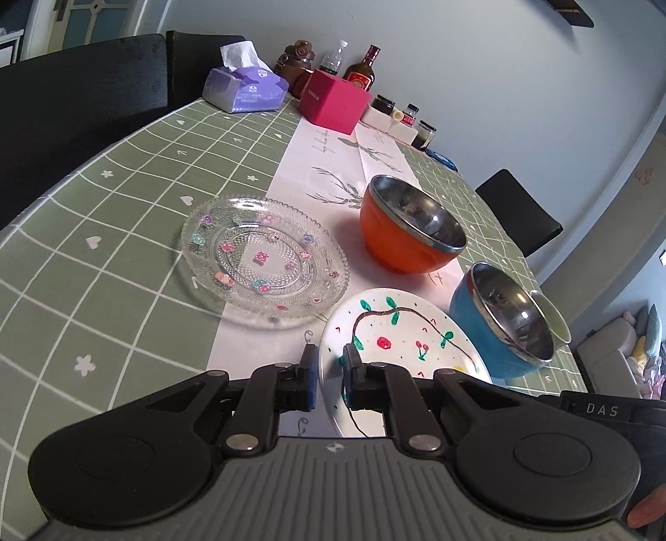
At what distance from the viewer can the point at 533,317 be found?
0.986 feet

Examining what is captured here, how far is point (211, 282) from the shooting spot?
0.23m

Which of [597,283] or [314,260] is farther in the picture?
[597,283]

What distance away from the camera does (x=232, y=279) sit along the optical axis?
0.24 m

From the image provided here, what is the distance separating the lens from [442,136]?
40.32 inches

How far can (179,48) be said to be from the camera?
0.42 meters

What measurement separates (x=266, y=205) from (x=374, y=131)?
2.343 feet

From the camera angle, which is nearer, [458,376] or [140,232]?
[458,376]

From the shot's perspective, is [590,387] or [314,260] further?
[590,387]

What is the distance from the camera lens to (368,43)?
31.88 inches

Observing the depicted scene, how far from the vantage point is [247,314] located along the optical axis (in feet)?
0.73

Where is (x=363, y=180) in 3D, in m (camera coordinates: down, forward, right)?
(-0.166, 0.511, 0.050)

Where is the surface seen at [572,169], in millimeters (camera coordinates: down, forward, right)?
(-499, 1055, 1097)

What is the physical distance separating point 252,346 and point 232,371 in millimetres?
25

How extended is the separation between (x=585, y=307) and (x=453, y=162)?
1.94 metres

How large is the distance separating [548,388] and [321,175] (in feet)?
1.50

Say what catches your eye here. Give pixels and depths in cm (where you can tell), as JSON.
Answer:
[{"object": "white runner", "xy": [325, 167], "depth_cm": 48.3}, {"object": "purple tissue box", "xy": [244, 90], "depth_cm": 48.1}, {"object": "clear glass plate", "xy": [262, 254]}, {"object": "orange steel-lined bowl", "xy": [410, 227], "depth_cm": 28.4}, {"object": "white painted plate", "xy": [400, 337], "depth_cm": 20.7}, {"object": "green checked table", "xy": [104, 258], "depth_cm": 18.9}]

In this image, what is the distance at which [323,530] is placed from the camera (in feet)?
0.12
